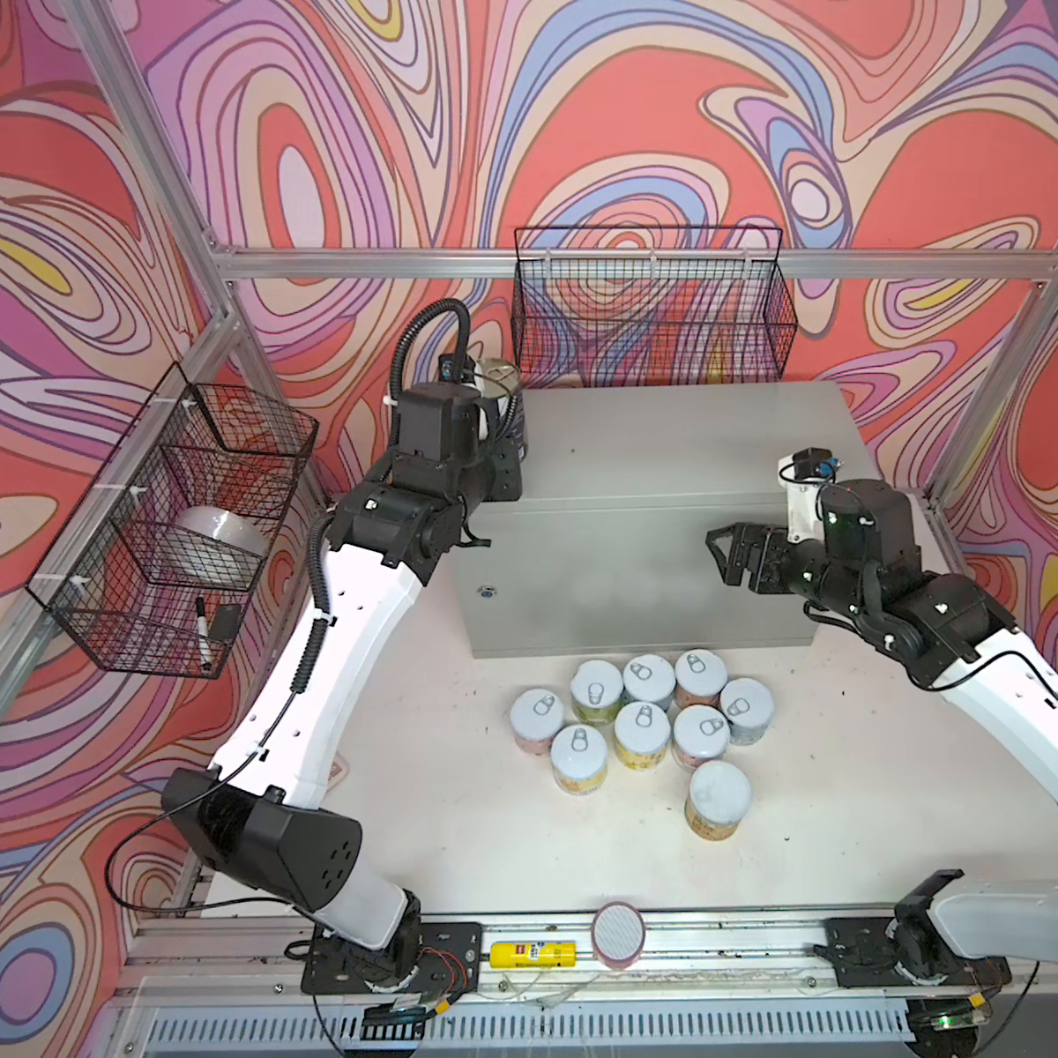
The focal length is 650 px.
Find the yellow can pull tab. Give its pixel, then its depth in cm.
(578, 756), 85.4 cm
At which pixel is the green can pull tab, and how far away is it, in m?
(596, 687), 0.912 m
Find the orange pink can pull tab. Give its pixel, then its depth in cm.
(696, 672), 93.0 cm
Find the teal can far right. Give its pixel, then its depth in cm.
(748, 704), 90.0 cm
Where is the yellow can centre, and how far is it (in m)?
(642, 729), 0.874 m
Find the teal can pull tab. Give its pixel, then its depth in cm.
(648, 676), 92.5 cm
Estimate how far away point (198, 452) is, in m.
0.763
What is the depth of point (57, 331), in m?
0.667
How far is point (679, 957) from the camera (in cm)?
76.2
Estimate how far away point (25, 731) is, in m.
0.632
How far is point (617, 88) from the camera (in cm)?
78.9
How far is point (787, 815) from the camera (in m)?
0.876
